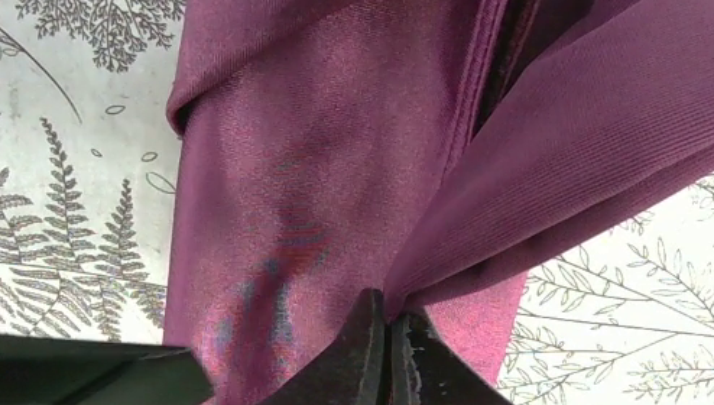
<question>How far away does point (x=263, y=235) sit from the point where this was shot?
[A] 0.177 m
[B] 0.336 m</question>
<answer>[A]</answer>
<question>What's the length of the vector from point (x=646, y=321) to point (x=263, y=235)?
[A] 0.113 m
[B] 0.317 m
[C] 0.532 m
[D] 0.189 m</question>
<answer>[A]</answer>
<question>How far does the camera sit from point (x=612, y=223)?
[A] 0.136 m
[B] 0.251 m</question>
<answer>[A]</answer>
